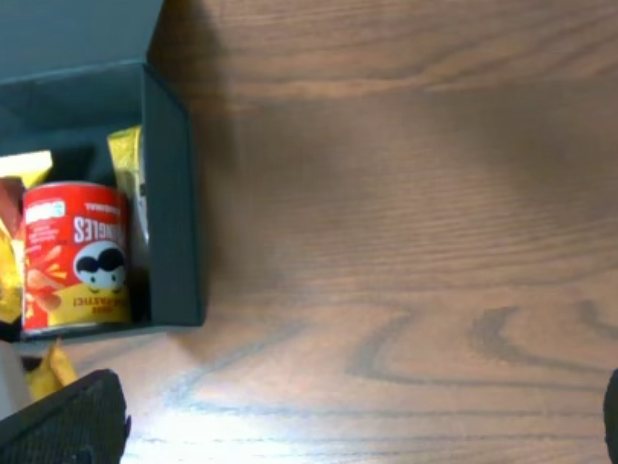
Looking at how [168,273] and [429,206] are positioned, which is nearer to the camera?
[168,273]

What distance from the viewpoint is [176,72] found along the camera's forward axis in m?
0.43

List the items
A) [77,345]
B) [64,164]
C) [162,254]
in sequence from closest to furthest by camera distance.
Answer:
[162,254]
[77,345]
[64,164]

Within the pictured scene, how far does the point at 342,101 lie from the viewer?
1.338 ft

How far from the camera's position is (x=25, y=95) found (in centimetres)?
37.4

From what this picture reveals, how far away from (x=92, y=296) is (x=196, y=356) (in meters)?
0.09

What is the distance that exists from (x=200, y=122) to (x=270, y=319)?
17.4cm

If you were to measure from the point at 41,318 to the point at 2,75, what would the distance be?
169 millimetres

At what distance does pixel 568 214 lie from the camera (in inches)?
14.32

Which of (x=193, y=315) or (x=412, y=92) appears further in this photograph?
(x=412, y=92)

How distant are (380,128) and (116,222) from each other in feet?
0.69

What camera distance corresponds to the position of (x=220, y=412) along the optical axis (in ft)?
1.22

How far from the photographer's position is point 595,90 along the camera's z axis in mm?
379

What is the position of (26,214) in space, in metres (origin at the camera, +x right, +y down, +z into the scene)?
(-0.189, -0.012, 0.352)

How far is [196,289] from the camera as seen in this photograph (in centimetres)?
38.7

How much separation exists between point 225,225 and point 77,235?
10.5 centimetres

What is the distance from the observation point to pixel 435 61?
40.4cm

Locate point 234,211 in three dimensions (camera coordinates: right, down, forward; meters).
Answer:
(-0.058, -0.017, 0.402)

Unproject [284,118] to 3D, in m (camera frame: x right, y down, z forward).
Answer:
(-0.019, -0.094, 0.412)

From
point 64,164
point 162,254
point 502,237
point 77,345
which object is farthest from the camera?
point 64,164

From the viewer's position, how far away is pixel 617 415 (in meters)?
0.08

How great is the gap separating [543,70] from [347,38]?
167mm

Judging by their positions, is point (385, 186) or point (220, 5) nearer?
point (385, 186)
